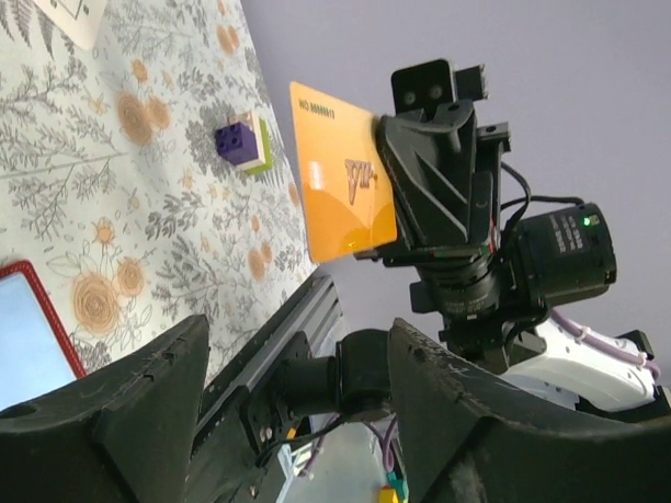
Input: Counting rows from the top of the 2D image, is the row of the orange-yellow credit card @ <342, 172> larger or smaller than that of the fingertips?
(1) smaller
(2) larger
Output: 1
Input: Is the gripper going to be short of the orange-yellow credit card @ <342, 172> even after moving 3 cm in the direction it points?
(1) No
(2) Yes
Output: 2
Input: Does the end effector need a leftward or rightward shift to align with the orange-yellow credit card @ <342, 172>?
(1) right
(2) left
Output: 1
